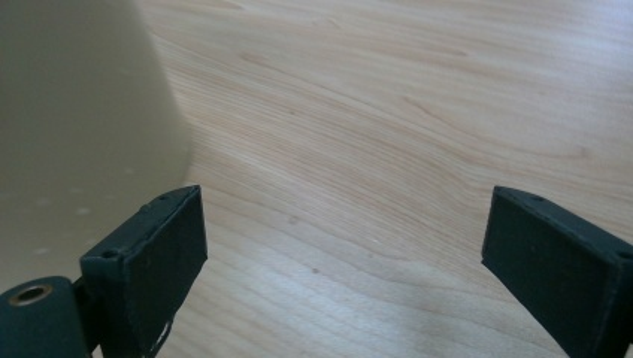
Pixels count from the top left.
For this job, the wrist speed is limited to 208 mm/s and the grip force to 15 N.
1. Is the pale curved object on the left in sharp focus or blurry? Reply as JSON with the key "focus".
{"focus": "blurry"}
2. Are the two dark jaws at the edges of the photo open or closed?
The jaws are open, with a wide gap between them.
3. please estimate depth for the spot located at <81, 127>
0.107 m
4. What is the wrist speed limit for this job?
The wrist speed limit is 208 mm/s.
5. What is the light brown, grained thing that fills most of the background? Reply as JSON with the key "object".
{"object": "wooden surface"}
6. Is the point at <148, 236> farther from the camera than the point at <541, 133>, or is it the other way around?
the point at <541, 133>
